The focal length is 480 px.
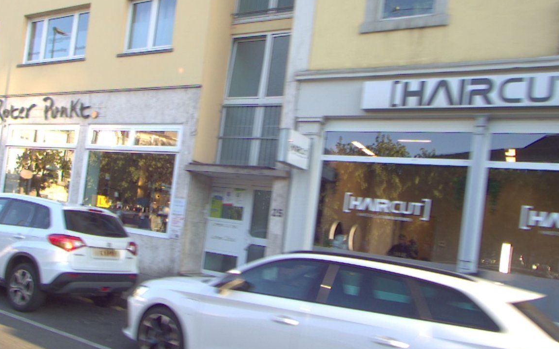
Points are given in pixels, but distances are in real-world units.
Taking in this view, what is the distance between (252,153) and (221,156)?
860mm

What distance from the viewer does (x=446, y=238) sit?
13190 mm

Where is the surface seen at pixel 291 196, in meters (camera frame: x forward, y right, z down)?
(9.70, 0.23, 0.43)

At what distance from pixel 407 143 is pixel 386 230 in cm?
356

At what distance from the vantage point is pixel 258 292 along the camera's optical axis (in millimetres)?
4472

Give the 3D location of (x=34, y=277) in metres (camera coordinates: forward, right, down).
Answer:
(6.28, -3.38, 1.36)

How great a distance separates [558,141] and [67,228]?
27.8 feet

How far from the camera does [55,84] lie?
530 inches

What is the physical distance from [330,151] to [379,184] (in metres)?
4.40

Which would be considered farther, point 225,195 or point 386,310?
point 225,195

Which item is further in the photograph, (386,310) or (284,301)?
(284,301)

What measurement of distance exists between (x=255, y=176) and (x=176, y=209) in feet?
6.80

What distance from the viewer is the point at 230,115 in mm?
12103

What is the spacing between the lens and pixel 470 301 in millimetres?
3785

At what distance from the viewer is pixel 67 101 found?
43.1 ft

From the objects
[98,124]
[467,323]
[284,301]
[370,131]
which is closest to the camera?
[467,323]

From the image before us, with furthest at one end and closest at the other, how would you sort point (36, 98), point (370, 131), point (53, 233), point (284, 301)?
point (36, 98) → point (370, 131) → point (53, 233) → point (284, 301)

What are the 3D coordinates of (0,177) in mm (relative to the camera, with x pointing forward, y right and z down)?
(14160, -8547, 83)

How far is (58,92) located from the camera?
13387 millimetres

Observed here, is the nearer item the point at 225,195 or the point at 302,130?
the point at 302,130

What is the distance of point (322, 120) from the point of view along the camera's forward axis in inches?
380

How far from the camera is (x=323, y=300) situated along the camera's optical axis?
415 centimetres

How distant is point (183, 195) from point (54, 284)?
4875mm
